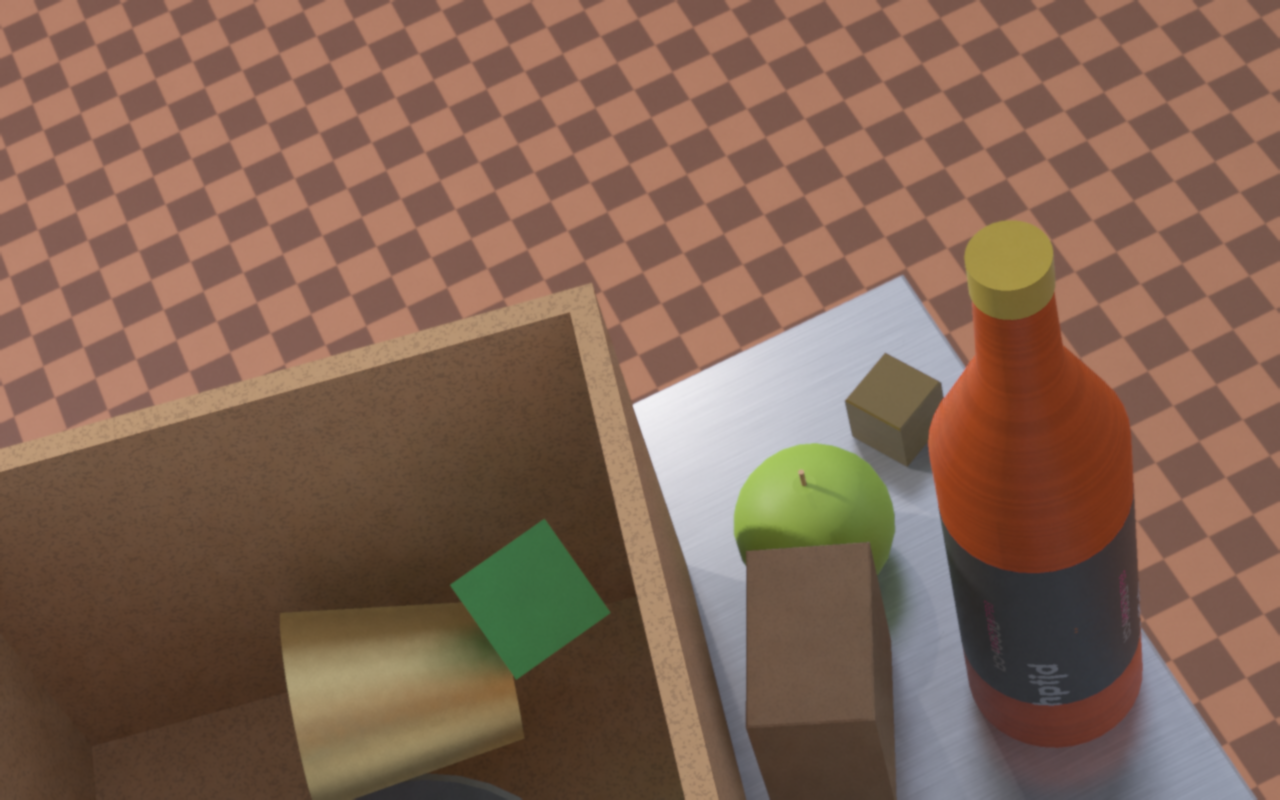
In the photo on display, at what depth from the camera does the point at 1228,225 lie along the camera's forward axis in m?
2.234

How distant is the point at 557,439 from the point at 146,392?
137.5 centimetres

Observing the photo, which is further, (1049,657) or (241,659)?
(241,659)

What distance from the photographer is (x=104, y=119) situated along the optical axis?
8.428 ft

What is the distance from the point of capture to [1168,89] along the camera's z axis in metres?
2.333

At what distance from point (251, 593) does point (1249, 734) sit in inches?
42.95

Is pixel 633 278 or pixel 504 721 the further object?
pixel 633 278

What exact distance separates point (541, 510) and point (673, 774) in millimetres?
131

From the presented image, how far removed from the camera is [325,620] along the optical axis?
3.440ft

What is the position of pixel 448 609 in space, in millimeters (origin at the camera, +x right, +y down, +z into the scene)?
(-80, 88, 1057)

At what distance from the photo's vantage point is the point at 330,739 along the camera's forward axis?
3.361 ft

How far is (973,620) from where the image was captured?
3.349ft

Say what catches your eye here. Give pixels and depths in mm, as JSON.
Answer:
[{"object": "block", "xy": [530, 599], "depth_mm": 998}, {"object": "box", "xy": [819, 674], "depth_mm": 1024}]

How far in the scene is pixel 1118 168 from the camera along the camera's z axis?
2292 mm

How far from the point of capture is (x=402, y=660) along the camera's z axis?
1034 mm

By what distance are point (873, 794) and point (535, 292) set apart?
1.315 meters

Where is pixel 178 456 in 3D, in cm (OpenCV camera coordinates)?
(-18.5, 2.3, 100.8)
